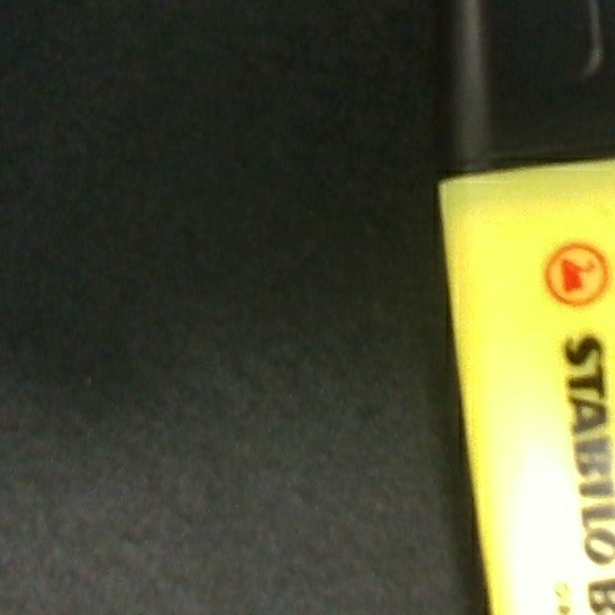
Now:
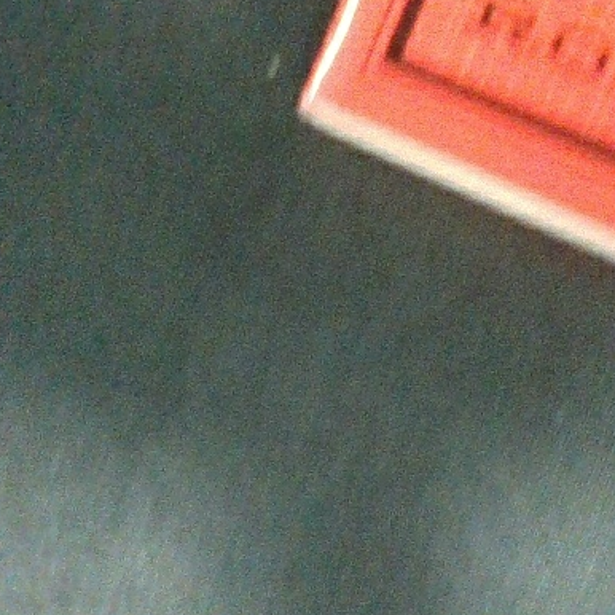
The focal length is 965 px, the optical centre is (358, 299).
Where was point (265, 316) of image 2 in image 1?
out of view
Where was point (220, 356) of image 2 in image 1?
out of view
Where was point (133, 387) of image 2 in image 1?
out of view
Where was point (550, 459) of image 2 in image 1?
out of view
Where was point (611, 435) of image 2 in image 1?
out of view
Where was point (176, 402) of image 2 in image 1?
out of view
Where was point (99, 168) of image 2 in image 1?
out of view
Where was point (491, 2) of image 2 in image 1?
out of view
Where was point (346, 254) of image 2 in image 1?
out of view
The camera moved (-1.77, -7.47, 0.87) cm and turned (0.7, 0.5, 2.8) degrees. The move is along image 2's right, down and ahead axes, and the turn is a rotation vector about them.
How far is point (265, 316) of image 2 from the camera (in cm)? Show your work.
In image 1: out of view, so can't triangulate
Estimated depth ≈ 11.7 cm
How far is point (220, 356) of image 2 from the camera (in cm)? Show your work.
In image 1: out of view, so can't triangulate
Estimated depth ≈ 11.7 cm
